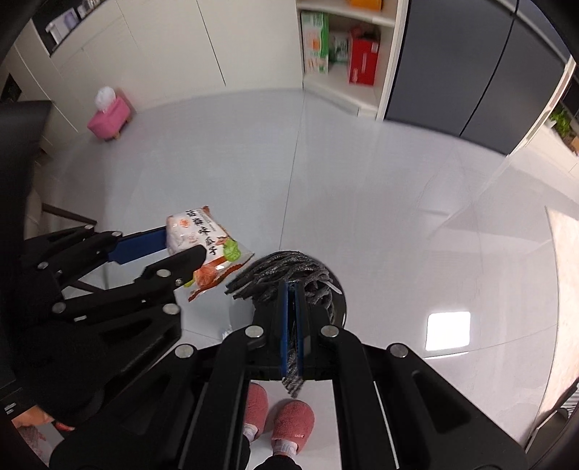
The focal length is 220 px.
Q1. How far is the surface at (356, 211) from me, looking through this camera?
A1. Maybe 0.701 metres.

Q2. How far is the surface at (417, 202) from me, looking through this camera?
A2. Maybe 0.690 metres.

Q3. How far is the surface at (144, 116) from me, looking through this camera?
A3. Maybe 1.104 metres.

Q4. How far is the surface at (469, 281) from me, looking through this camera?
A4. Maybe 0.565 metres.

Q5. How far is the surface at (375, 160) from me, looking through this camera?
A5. Maybe 0.770 metres.

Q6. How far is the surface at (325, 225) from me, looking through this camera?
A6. Maybe 0.693 metres.

